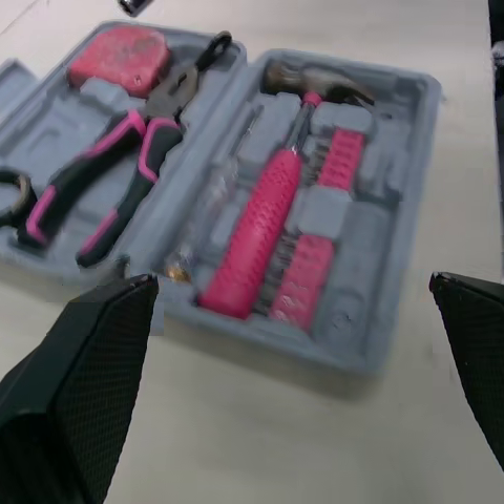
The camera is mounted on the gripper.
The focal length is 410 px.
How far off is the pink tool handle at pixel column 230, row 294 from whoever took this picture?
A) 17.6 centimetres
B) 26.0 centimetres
A)
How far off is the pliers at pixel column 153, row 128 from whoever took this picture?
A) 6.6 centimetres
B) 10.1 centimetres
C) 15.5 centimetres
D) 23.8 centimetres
D)
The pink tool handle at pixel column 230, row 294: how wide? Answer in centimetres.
2.1 centimetres
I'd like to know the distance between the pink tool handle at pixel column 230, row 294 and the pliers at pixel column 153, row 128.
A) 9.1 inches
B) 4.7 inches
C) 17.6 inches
B)
